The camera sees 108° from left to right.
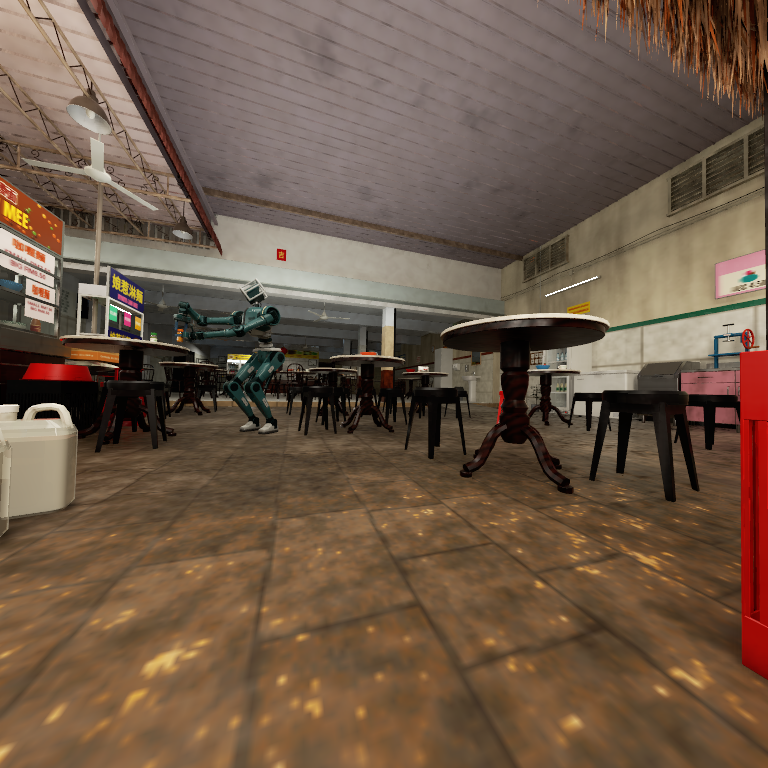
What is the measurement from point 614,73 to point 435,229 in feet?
11.299

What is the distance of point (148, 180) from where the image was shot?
398.1cm

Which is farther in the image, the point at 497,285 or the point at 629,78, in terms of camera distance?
the point at 497,285

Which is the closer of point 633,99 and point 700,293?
point 633,99

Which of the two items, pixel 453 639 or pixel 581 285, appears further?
pixel 581 285

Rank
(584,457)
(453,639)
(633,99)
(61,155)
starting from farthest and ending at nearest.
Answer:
(61,155), (633,99), (584,457), (453,639)

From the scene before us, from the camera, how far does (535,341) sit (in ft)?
4.792

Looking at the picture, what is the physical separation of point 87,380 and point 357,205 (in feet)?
17.008

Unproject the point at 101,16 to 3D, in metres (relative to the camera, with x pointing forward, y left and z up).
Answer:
(2.203, 2.248, 2.924)

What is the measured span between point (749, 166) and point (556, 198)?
2313 mm

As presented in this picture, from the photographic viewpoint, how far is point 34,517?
871 mm

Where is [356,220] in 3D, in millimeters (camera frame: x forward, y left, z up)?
(6019, 598, 3555)

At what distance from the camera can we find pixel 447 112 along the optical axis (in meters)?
3.687

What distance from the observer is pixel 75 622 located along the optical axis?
492 mm

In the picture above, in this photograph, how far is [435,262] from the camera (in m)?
7.540

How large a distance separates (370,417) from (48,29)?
503.4 cm

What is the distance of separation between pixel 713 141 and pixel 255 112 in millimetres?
6539

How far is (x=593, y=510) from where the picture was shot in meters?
1.018

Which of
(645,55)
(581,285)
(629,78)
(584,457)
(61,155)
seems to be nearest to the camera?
(584,457)

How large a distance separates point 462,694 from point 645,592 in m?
0.502

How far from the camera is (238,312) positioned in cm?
264.6

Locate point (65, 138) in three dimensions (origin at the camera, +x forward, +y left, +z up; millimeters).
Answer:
(3558, 4094, 3155)

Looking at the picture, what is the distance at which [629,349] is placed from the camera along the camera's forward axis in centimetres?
501.2
